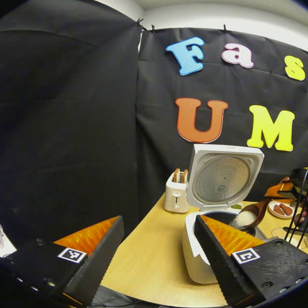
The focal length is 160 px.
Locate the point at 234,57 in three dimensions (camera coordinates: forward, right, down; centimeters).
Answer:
(74.9, 54.5, -76.1)

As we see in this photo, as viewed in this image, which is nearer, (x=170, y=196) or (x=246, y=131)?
(x=170, y=196)

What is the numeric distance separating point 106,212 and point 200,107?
97.9 cm

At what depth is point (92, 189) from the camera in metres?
0.797

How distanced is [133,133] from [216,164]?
2.206ft

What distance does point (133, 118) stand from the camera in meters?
0.963

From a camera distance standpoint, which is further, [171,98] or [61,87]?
[171,98]

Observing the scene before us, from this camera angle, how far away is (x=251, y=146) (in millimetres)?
849

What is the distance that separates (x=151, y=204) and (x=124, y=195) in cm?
24.6

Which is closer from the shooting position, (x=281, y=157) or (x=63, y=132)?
(x=63, y=132)

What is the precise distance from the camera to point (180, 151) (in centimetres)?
99.6

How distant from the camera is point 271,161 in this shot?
803 millimetres

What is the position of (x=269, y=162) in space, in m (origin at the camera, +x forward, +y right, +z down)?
(0.809, 0.760, 0.068)

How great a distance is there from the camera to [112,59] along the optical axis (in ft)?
2.420

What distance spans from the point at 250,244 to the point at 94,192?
86.2 centimetres

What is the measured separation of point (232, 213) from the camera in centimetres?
46.2

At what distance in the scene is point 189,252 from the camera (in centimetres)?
32.7
